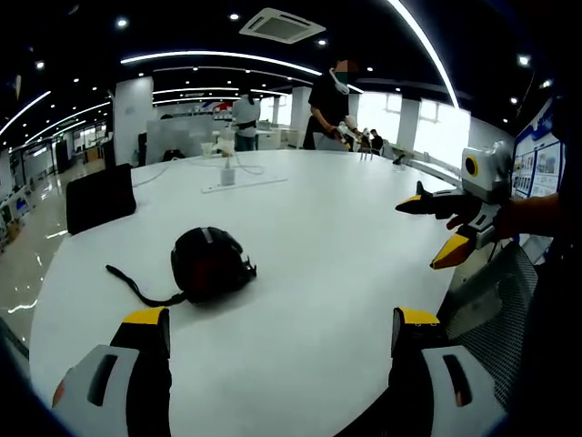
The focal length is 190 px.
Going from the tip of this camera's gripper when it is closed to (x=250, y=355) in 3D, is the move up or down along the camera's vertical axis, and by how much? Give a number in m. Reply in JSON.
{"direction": "down", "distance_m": 0.082}

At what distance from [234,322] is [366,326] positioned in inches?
6.39

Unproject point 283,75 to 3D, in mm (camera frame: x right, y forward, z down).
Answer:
(-79, 4521, -4389)

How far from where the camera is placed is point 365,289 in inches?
10.17

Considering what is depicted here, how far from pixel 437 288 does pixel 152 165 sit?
1.239 metres

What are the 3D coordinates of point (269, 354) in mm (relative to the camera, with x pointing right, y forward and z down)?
(-17, 168, 140)

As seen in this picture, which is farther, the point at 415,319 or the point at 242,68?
the point at 242,68

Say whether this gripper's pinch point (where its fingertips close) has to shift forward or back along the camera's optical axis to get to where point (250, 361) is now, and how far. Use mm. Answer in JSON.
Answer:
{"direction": "forward", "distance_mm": 43}

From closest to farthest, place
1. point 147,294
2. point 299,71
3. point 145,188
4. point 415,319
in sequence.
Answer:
1. point 415,319
2. point 147,294
3. point 145,188
4. point 299,71

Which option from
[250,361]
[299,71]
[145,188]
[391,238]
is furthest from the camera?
[299,71]

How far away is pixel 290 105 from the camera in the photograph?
5840 millimetres

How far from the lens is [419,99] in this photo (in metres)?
3.498

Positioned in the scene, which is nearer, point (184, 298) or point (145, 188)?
point (184, 298)

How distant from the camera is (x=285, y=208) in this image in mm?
470

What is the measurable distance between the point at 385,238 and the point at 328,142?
1372mm

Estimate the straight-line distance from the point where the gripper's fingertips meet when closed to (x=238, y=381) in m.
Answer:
0.112

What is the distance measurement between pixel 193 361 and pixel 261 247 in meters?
0.220

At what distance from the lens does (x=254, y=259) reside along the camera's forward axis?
0.303 m

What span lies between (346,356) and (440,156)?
5550 mm

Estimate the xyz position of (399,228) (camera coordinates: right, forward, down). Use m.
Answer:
(0.290, 0.430, 0.017)

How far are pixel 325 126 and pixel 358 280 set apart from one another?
146.8cm

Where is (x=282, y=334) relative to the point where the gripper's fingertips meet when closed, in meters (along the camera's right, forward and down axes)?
(-0.008, 0.077, 0.069)

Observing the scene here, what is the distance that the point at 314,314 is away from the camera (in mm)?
219

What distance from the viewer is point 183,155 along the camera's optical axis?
1.012m

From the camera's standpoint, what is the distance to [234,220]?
1.310 ft

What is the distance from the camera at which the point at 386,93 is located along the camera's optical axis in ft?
13.893
